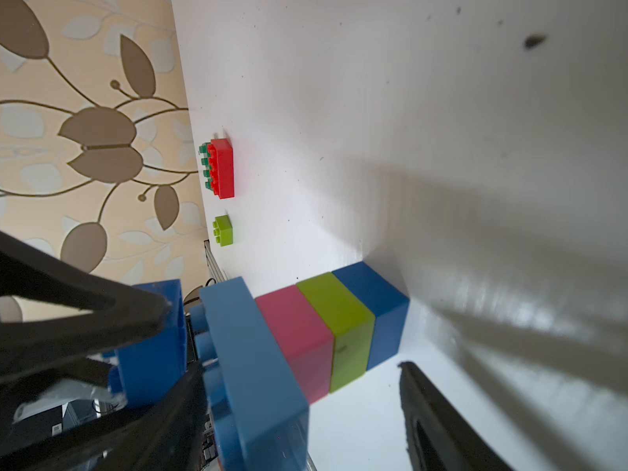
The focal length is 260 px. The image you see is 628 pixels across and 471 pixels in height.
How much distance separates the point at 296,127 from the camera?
5.93 inches

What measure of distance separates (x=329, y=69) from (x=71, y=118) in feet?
2.204

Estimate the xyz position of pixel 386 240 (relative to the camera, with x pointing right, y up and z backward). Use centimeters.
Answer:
(3.0, -0.2, -11.3)

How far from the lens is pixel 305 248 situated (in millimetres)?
172

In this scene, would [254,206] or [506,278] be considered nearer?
[506,278]

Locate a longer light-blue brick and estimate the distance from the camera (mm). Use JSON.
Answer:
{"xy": [254, 367], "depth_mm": 74}

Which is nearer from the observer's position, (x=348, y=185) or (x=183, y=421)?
(x=183, y=421)

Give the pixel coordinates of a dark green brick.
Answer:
(205, 163)

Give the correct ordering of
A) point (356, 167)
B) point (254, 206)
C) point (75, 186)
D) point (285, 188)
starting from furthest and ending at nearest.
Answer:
point (75, 186) > point (254, 206) > point (285, 188) > point (356, 167)

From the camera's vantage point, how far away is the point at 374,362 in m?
0.111

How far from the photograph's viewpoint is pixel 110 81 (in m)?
0.534

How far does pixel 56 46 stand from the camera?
1.564 ft

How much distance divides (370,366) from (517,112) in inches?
3.65

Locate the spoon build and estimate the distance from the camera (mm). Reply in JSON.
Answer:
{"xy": [295, 334], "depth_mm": 88}

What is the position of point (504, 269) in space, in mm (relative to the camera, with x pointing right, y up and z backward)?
(53, -9, -78)

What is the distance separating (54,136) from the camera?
0.507m

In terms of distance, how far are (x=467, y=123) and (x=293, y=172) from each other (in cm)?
10.5

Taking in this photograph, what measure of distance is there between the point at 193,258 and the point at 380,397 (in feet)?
2.449

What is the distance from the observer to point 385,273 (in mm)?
117

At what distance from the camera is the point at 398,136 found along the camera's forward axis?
0.096 meters
